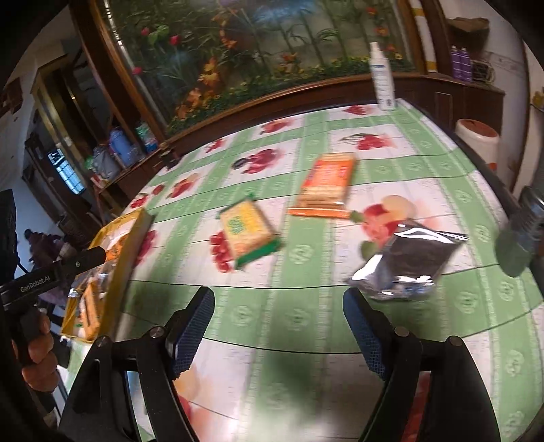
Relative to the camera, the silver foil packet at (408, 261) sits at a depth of 13.7 centimeters.
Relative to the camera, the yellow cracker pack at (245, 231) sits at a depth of 22.5 centimeters.
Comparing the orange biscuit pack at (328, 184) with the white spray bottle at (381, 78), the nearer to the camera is the orange biscuit pack.
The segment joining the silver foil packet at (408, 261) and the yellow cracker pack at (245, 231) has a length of 16.2 centimeters.
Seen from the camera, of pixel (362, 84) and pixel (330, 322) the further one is pixel (362, 84).
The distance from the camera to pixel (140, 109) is 106.1 centimeters.
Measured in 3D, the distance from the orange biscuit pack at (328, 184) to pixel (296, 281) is 11.7 centimeters.
